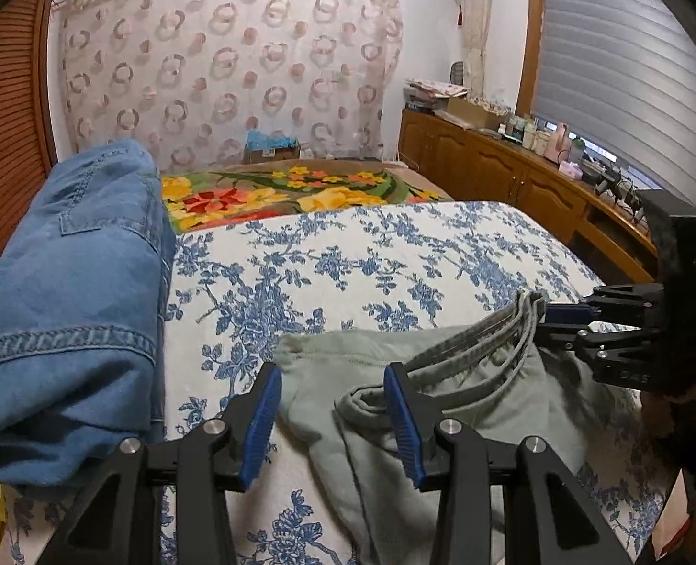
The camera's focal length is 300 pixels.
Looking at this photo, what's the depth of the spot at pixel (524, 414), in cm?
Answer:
14.3 cm, roughly.
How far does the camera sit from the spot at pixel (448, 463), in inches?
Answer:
About 2.5 in from the camera.
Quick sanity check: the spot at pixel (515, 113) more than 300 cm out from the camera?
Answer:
no
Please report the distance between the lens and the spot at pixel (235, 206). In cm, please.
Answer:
Maybe 92.4 cm.
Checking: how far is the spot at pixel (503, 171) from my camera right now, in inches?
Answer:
Estimated at 51.9 in.
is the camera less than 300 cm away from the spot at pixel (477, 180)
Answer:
yes
